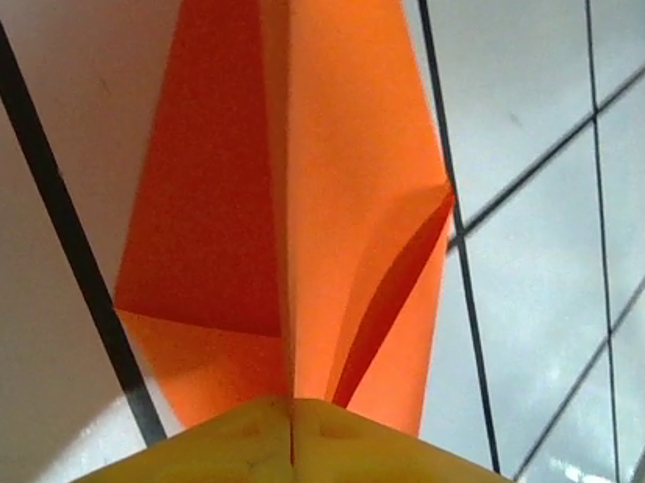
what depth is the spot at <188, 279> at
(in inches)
4.1
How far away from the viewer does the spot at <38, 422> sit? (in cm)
9.0
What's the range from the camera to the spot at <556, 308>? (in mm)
233
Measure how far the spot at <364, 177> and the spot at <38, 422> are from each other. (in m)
0.079
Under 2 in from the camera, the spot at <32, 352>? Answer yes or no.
No.
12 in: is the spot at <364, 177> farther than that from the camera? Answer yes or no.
No.
